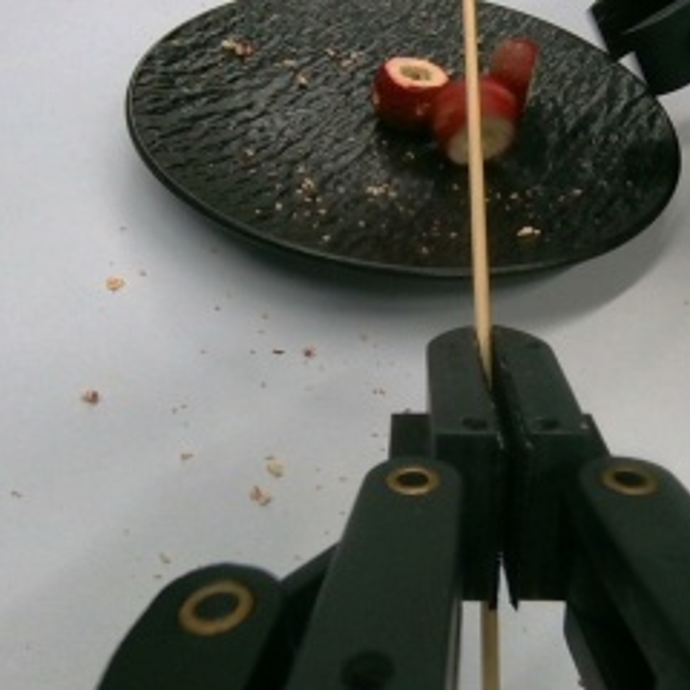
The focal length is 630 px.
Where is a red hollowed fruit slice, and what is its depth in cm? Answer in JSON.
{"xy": [409, 79], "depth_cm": 23.7}
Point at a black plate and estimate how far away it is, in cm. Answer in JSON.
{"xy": [260, 136], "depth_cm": 22.9}
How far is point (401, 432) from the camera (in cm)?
8.7
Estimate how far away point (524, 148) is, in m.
0.249
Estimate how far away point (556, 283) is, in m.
0.213
